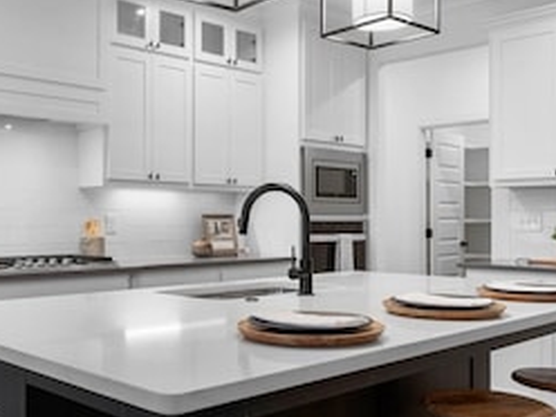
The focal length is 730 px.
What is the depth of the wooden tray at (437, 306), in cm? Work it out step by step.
Edge pixels: (383, 304), (505, 309)
Physical size ≈ 31.7 cm
Apparent size = √((505 − 383)² + (309 − 304)²) = 122 px
Distance from the camera = focal length × physical size / apparent size = 730 × 31.7 / 122 = 189.7 cm
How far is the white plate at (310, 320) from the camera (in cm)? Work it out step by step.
Edge pixels: (248, 319), (372, 319)
Physical size ≈ 26.5 cm
Apparent size = 372 − 248 = 124 px
Distance from the camera = focal length × physical size / apparent size = 730 × 26.5 / 124 = 156.0 cm
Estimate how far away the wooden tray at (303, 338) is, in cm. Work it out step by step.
Edge pixels: (239, 333), (382, 335)
Physical size ≈ 29.7 cm
Apparent size = √((382 − 239)² + (335 − 333)²) = 143 px
Distance from the camera = focal length × physical size / apparent size = 730 × 29.7 / 143 = 151.6 cm
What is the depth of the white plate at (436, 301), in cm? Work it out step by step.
Edge pixels: (391, 298), (493, 304)
Physical size ≈ 27.0 cm
Apparent size = √((493 − 391)² + (304 − 298)²) = 102 px
Distance from the camera = focal length × physical size / apparent size = 730 × 27.0 / 102 = 193.2 cm
